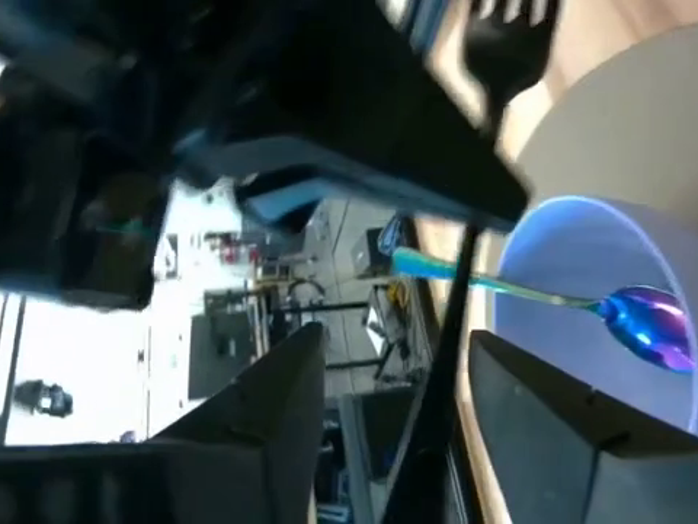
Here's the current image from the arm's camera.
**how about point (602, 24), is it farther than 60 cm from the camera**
Nope.

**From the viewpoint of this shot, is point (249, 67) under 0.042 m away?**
Nope.

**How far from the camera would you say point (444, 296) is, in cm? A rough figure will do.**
Approximately 58 cm.

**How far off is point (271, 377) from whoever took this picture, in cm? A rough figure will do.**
8 cm.

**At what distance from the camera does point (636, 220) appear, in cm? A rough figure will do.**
Its depth is about 19 cm.

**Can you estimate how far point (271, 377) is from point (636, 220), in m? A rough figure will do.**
I'd say 0.18 m.

